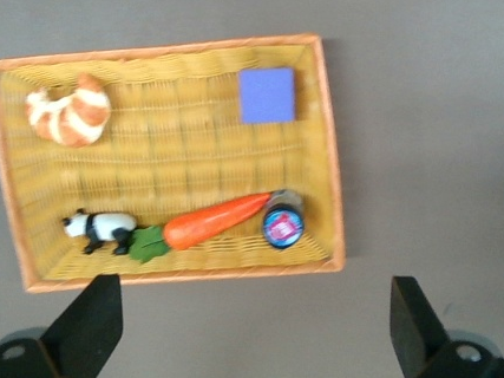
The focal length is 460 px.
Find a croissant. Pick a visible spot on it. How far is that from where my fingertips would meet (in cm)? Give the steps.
Where the fingertips would meet: at (255, 303), depth ~ 16.4 cm
Croissant: at (72, 119), depth ~ 54.4 cm
Forward = object depth - fingertip depth = 54.4 - 16.4 = 38.0 cm
Right of the fingertips ~ -24.3 cm
Down from the fingertips ~ -7.5 cm
Total distance = sqrt(forward**2 + right**2 + down**2) = sqrt(38.0**2 + (-24.3)**2 + (-7.5)**2) = 45.7 cm
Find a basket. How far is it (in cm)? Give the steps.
Location: (175, 154)
Opposite edges: (0, 179), (335, 150)
Apparent size = sqrt((335 - 0)**2 + (179 - 150)**2) = 336 px
Actual size ~ 39.9 cm
Distance = focal length * actual size / apparent size = 460 * 39.9 / 336 = 54.6 cm
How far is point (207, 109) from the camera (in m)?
0.588
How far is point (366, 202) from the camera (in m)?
0.607
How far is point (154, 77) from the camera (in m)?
0.577
